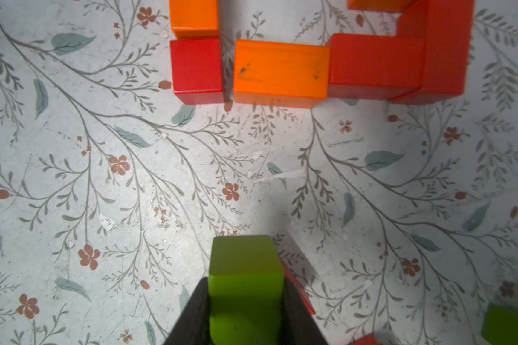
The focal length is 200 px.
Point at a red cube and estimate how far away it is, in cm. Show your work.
Position in the image: (195, 55)
Endpoints: (172, 73), (221, 70)
Size in pixels = √((221 - 172)² + (73 - 70)²) = 49 px
Real size ≈ 2.9 cm
Distance from the camera = focal length · real size / size in pixels = 200 · 2.9 / 49 = 11.8 cm
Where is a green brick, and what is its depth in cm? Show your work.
Position in the image: (245, 269)
Endpoints: (209, 297), (281, 297)
Size in pixels = 281 - 209 = 72 px
Real size ≈ 2.8 cm
Distance from the camera = focal length · real size / size in pixels = 200 · 2.8 / 72 = 7.8 cm
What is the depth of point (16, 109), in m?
0.148
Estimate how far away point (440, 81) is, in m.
0.129
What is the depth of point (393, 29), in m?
0.153
